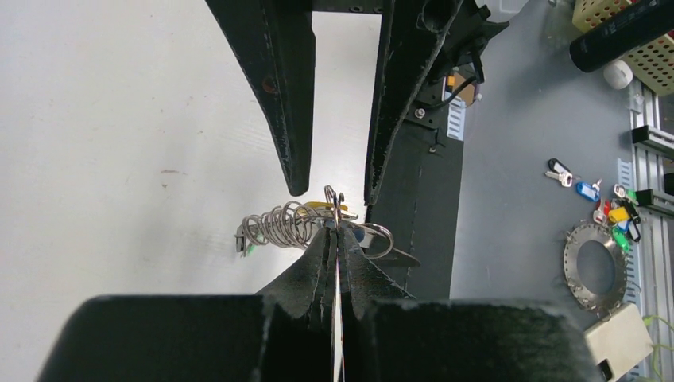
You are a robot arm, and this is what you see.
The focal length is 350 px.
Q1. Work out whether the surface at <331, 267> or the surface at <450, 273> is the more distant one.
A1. The surface at <450, 273>.

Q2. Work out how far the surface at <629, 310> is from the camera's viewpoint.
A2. About 54 cm.

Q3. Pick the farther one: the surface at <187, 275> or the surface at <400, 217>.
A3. The surface at <400, 217>.

